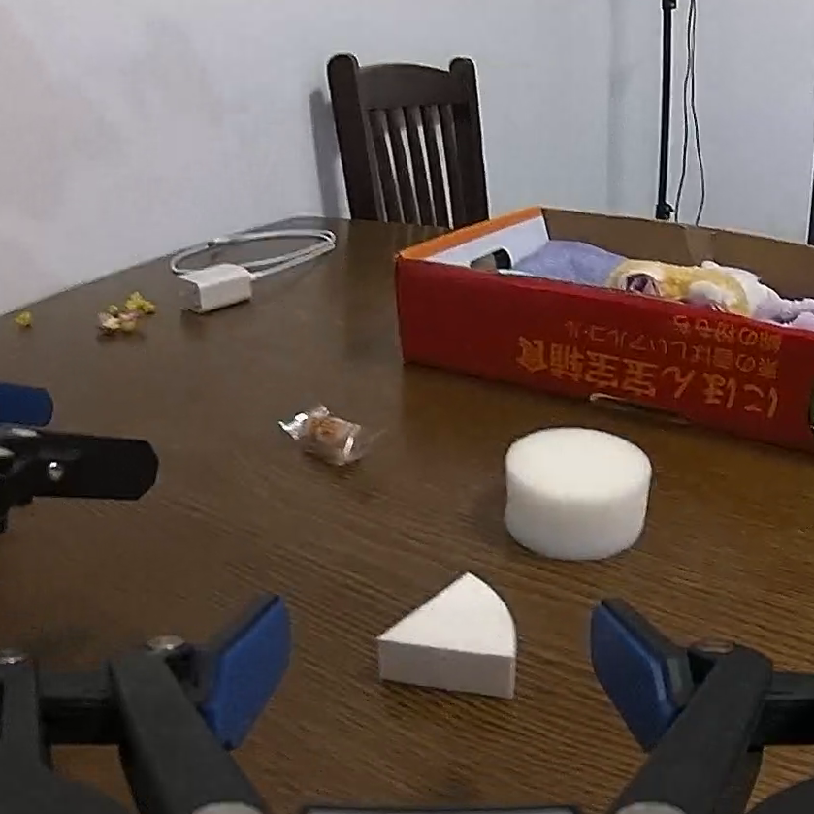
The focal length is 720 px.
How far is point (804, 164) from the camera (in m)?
1.678
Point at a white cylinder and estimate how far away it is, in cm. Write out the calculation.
Pixel: (577, 487)
Opposite edges: (506, 494), (648, 494)
Size in pixels = 648 - 506 = 142 px
Actual size ~ 5.6 cm
Depth = focal length * actual size / size in pixels = 720 * 5.6 / 142 = 28.4 cm
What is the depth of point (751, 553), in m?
0.280
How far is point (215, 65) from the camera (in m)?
0.790
